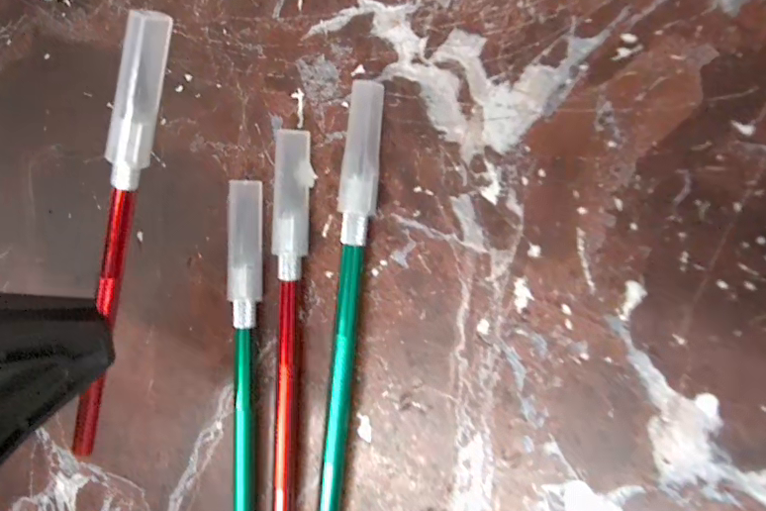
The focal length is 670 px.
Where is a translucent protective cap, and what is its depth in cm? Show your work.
Pixel: (146, 31)
Opposite edges: (121, 188), (152, 11)
Apparent size = √((152 - 121)² + (188 - 11)²) = 180 px
Physical size ≈ 4.7 cm
Depth = focal length × physical size / apparent size = 670 × 4.7 / 180 = 17.5 cm
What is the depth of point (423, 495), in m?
0.208
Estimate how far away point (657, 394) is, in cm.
17.6
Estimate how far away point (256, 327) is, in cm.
24.3
